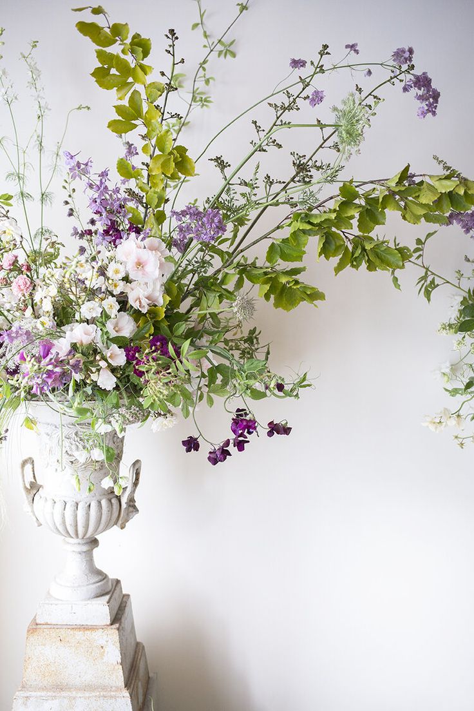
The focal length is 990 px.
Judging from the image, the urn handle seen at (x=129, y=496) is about 0.15 meters long.
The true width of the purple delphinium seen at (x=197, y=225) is 0.07 meters.
